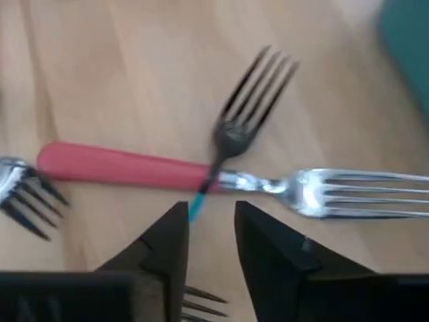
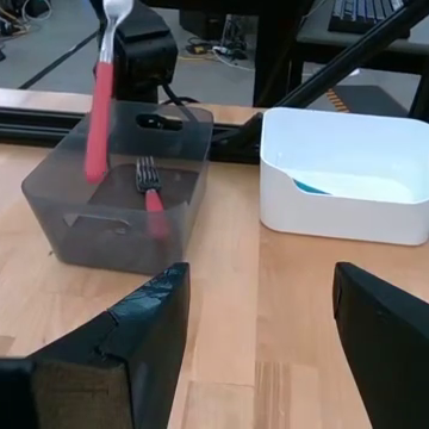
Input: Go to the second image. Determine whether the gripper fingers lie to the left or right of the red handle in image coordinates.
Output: Right.
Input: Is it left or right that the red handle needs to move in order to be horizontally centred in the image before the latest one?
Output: Right.
